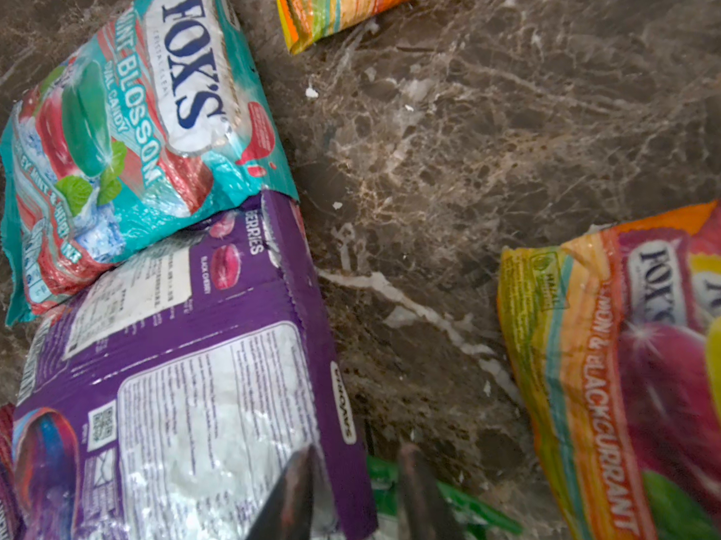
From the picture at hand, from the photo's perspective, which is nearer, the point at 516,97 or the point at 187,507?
the point at 187,507

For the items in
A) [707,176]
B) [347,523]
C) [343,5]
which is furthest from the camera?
[343,5]

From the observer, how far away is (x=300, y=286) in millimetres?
120

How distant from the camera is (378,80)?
0.159 m

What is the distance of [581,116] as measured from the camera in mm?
136

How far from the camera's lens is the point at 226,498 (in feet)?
0.311

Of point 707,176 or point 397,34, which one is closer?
point 707,176

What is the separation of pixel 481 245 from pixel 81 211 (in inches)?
7.10

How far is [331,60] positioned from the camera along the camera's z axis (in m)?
0.166

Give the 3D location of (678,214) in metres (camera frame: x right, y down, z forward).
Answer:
(0.098, -0.016, 0.105)

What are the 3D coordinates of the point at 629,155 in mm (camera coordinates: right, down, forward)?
(102, -40, 130)

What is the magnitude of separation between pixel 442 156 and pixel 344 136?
4.6cm

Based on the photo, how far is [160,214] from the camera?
139 millimetres

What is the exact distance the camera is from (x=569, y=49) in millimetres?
141

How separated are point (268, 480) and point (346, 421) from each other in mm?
27

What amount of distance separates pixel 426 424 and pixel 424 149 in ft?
0.353

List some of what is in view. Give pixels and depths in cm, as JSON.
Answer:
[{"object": "purple packet", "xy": [196, 394], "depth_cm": 10.7}]

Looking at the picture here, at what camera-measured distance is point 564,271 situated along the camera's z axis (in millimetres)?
112
